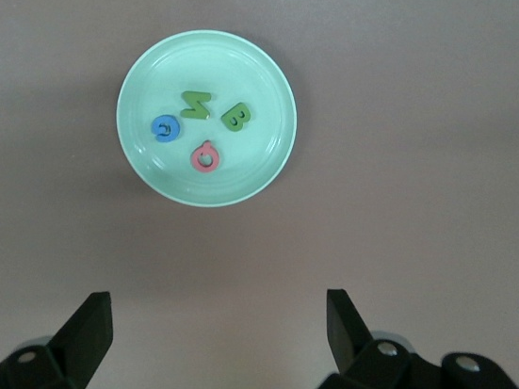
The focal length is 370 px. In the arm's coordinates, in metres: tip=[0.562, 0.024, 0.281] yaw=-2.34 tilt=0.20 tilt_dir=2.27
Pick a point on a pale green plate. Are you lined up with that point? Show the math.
Pale green plate: at (217, 63)
Where the gripper would land: (236, 142)
Error right in the picture ≈ -0.020 m
Error up in the picture ≈ 0.091 m
Picture right, in the arm's axes = (cos(yaw), sin(yaw)) = (cos(-2.34), sin(-2.34)) = (-0.696, -0.718)
Picture up, in the arm's axes = (-sin(yaw), cos(yaw)) = (0.718, -0.696)
Move = error right × picture right + error up × picture up = -0.020 × (-0.696, -0.718) + 0.091 × (0.718, -0.696) = (0.079, -0.049) m
New position = tip + move = (0.562, 0.024) + (0.079, -0.049) = (0.641, -0.025) m
Distance to move = √(0.079² + (-0.049)²) = 0.093 m
Lined up (within 0.02 m)? 0.093 ≥ 0.02, so no
